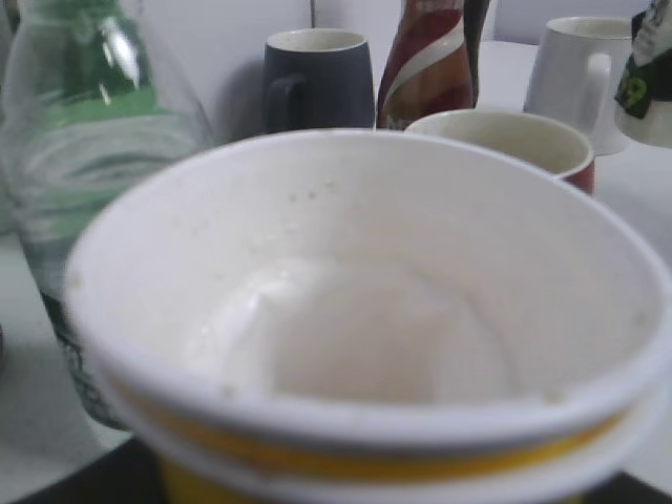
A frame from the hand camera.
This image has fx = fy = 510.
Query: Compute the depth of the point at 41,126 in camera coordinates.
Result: Approximately 0.136 m.
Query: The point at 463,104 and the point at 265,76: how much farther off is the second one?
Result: Approximately 0.080 m.
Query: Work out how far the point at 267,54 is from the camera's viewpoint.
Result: Approximately 0.380 m.
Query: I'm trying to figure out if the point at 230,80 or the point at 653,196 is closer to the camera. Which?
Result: The point at 653,196.
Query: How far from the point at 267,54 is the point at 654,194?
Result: Approximately 0.282 m.
